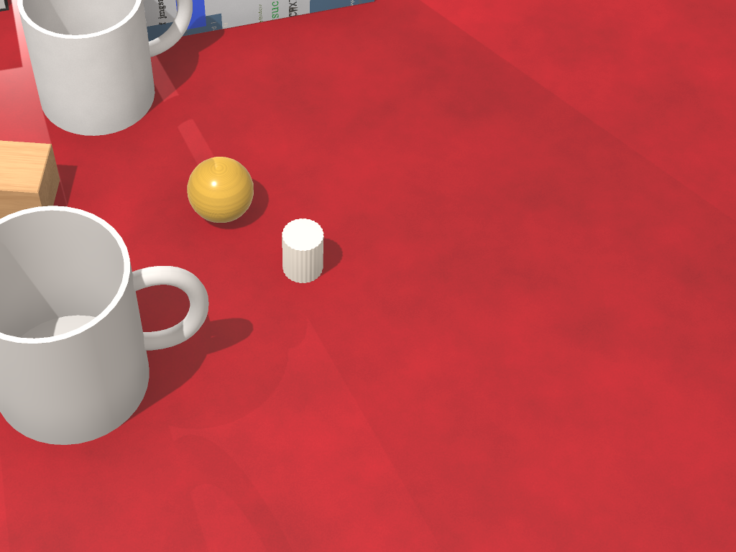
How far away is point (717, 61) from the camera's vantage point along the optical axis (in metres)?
0.87

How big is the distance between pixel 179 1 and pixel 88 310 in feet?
0.72

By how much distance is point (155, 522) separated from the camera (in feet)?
2.11

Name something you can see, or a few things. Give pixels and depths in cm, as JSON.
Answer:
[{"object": "mug", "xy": [63, 295], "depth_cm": 69.7}, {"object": "cap", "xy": [302, 250], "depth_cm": 71.4}]

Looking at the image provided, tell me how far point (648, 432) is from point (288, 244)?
8.93 inches

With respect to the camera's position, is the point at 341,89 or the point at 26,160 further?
the point at 341,89

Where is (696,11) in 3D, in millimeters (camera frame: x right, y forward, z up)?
(236, 898, 189)

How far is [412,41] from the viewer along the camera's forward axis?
0.87 m

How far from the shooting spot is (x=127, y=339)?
25.01 inches

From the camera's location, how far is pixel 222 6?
2.787 feet

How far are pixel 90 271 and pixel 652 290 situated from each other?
0.33 m

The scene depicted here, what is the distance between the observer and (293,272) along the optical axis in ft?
2.40

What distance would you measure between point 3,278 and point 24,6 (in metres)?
0.19

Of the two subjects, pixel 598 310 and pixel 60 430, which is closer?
pixel 60 430

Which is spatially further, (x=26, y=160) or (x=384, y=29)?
(x=384, y=29)

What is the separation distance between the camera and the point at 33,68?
78.2 cm

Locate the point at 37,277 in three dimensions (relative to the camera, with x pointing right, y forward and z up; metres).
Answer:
(-0.179, 0.678, -0.001)

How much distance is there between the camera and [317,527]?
64.6 cm
